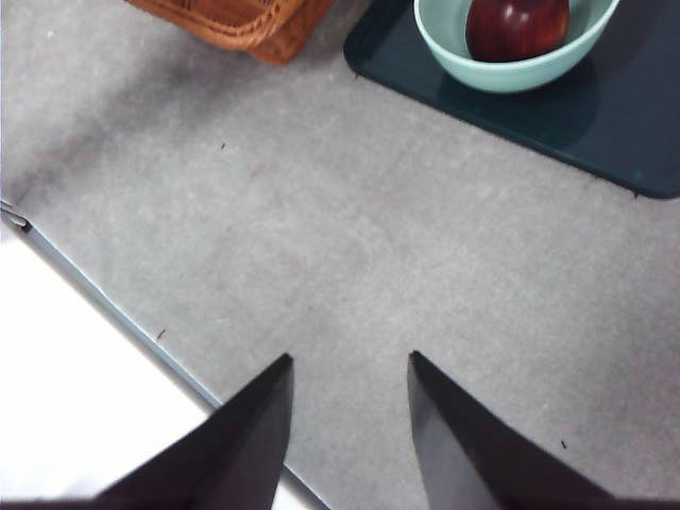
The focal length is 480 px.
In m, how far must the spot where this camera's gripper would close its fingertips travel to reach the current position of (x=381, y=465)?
0.180

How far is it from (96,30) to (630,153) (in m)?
0.506

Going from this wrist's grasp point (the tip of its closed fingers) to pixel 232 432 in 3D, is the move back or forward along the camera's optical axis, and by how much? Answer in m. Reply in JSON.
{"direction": "back", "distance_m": 0.040}

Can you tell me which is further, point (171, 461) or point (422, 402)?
point (422, 402)

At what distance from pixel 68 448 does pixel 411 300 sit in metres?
0.266

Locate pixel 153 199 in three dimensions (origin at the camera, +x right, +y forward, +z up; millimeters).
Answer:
(-161, 397, 45)

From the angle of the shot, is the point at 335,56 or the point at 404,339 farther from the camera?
the point at 335,56

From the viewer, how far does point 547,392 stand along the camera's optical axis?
0.864ft

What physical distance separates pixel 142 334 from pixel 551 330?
0.923ft

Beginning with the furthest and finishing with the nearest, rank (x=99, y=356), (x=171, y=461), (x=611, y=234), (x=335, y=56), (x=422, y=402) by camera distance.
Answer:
(x=335, y=56) → (x=99, y=356) → (x=611, y=234) → (x=422, y=402) → (x=171, y=461)

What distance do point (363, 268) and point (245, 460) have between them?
23.9 cm

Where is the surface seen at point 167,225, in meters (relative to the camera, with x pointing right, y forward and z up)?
(-0.144, 0.383, 0.022)

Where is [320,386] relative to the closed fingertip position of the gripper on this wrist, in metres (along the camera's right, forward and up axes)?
(-0.019, 0.179, -0.054)

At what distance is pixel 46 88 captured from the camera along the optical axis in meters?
0.489

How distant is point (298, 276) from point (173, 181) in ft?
0.486

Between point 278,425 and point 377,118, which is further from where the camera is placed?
point 377,118

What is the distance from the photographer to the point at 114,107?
1.470ft

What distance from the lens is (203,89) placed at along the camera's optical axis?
0.421 meters

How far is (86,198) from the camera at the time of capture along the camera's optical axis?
421 millimetres

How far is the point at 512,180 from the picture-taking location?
309 mm

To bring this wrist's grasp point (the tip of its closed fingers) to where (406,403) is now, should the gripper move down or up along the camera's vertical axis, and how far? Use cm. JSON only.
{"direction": "down", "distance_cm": 5.9}

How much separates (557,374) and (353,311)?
124 millimetres

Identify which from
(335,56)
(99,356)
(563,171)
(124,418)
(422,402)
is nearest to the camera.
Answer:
(422,402)

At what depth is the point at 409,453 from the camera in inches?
10.80

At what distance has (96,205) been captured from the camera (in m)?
0.414

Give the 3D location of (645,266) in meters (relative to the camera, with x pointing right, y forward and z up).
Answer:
(0.166, 0.269, -0.007)

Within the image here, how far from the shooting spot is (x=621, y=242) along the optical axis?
0.909ft
